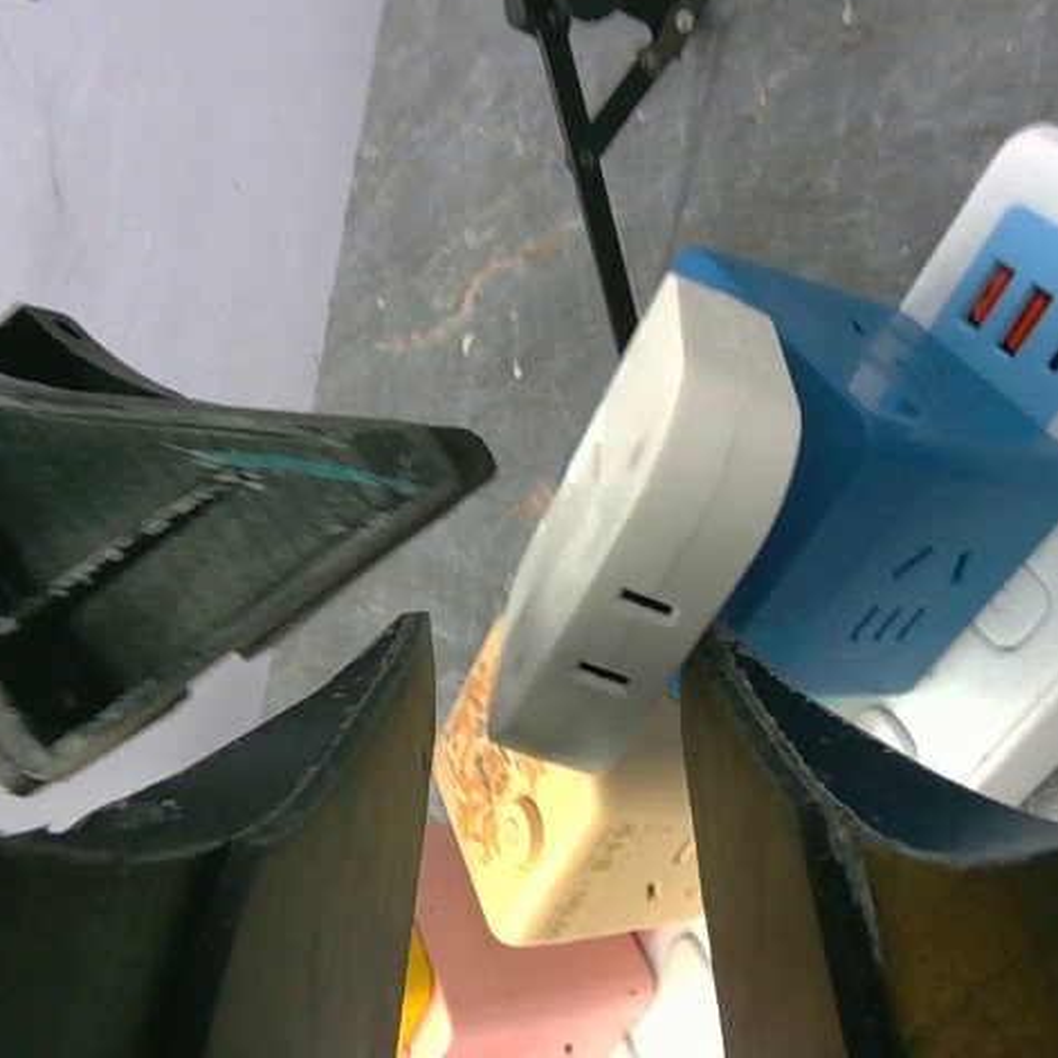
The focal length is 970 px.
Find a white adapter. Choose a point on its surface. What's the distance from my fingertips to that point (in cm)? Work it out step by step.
Where the fingertips would meet: at (557, 632), depth ≈ 15.0 cm
White adapter: at (654, 524), depth ≈ 11.6 cm
Forward = object depth - fingertip depth = 11.6 - 15.0 = -3.4 cm
Right of the fingertips ≈ 1.2 cm
Down from the fingertips ≈ -1.6 cm
Distance = √(forward² + right² + down²) = √((-3.4)² + 1.2² + (-1.6)²) = 3.9 cm
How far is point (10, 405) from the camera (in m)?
0.156
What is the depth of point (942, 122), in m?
0.233
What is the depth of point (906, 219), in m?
0.240
